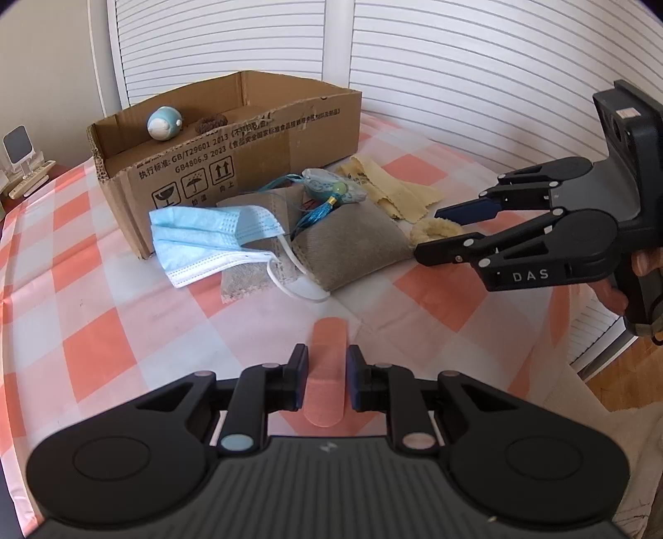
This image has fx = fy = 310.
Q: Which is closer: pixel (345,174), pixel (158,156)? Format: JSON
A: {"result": "pixel (158,156)"}
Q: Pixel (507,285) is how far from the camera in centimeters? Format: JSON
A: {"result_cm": 15.1}
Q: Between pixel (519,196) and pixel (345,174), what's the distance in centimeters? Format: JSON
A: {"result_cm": 15.8}
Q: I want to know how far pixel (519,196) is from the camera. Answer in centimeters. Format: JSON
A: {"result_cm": 19.5}
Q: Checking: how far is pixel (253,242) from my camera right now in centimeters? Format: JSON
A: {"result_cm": 16.3}
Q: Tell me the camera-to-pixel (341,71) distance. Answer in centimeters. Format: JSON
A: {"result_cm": 44.8}
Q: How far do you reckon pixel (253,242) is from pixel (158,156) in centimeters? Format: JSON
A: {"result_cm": 9.7}
